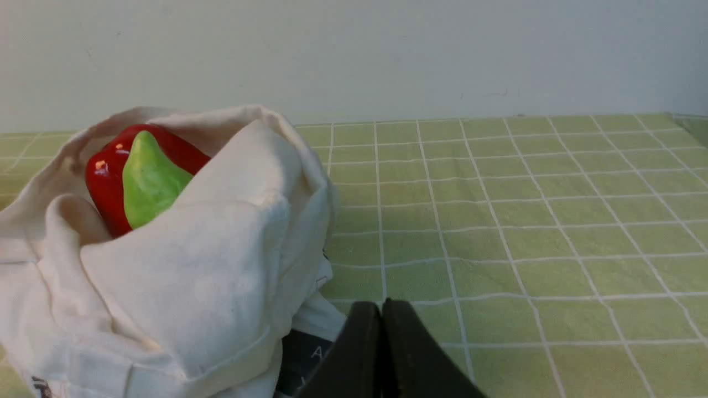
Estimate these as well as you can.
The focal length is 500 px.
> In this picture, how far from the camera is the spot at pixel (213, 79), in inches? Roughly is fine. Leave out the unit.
22
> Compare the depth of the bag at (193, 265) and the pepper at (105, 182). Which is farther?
pepper
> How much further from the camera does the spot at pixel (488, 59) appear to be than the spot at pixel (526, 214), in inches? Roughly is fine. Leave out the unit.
5
